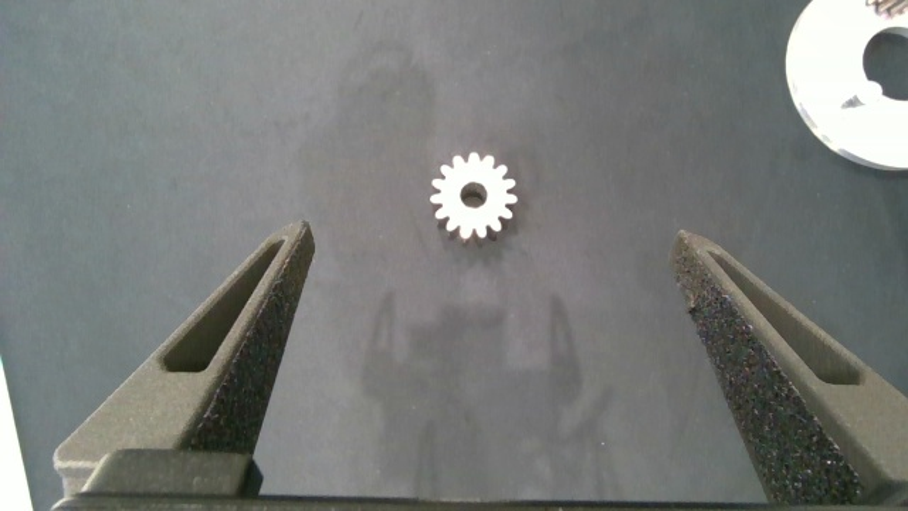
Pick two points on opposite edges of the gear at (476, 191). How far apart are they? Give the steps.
Physical size ≈ 4.7 cm
Edge pixels: (448, 232), (494, 166)
Size in pixels = √((494 − 448)² + (232 − 166)²) = 80 px
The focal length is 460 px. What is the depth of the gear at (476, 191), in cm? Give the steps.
Depth = focal length × physical size / size in pixels = 460 × 4.7 / 80 = 27.0 cm
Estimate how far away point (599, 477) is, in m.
0.283
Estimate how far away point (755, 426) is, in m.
0.088
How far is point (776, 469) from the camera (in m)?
0.082
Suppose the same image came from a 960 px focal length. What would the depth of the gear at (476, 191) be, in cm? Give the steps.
Depth = focal length × physical size / size in pixels = 960 × 4.7 / 80 = 56.4 cm
